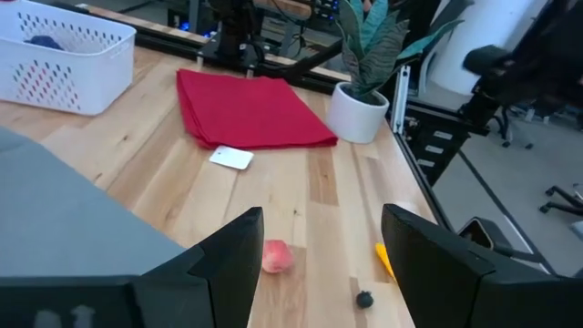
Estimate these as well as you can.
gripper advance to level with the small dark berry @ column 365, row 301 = 0.111 meters
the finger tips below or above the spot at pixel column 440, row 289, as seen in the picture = above
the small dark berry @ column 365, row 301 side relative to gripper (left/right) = right
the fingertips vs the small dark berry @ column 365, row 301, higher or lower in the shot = higher
